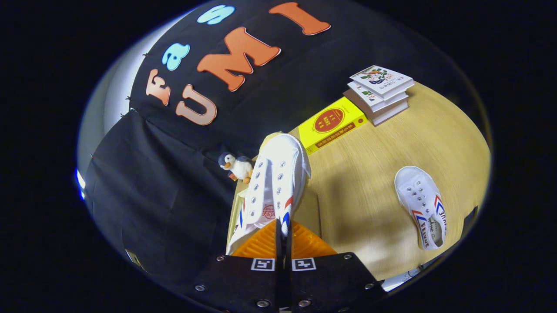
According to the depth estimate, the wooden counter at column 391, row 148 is 30.5 centimeters from the camera.
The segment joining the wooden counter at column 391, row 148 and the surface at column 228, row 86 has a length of 80.8 centimeters.
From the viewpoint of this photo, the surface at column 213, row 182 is 110.9 centimeters away.
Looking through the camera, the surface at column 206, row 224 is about 86.3 centimeters away.
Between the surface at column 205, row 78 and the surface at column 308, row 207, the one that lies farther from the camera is the surface at column 205, row 78.
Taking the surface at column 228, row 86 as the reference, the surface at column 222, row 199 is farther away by 47.1 centimeters.
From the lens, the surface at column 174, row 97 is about 65.8 centimeters away.
